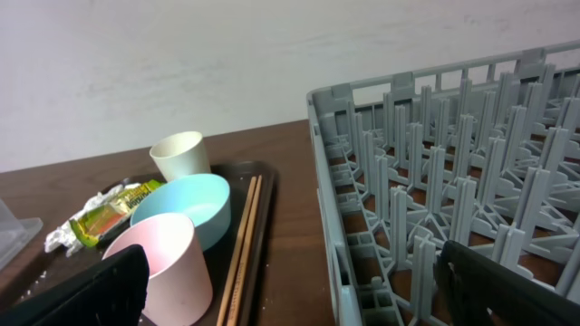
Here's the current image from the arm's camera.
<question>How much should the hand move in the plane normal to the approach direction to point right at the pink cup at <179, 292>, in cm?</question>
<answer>left: 8.4 cm / down: 11.5 cm</answer>
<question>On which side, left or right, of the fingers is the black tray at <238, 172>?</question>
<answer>left</answer>
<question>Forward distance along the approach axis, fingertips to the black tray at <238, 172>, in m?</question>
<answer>0.353 m</answer>
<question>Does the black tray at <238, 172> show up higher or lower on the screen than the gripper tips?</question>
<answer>higher</answer>
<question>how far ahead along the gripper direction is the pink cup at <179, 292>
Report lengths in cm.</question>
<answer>9.1 cm</answer>
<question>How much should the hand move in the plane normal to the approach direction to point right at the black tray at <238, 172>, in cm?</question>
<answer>left: 8.1 cm / down: 14.2 cm</answer>
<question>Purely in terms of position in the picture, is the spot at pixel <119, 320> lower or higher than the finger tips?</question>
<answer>lower</answer>
